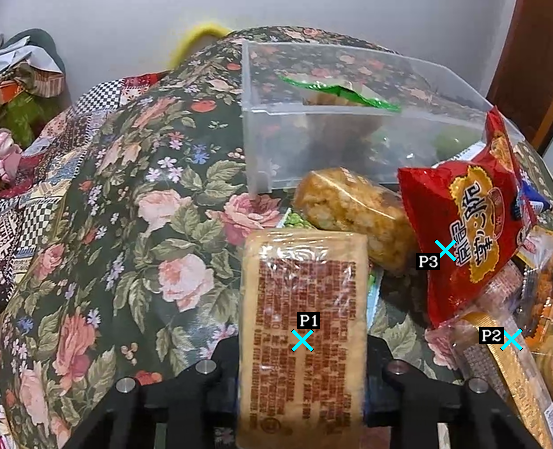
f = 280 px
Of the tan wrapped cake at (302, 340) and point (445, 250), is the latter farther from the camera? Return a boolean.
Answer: True
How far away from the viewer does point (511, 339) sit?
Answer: 85 millimetres.
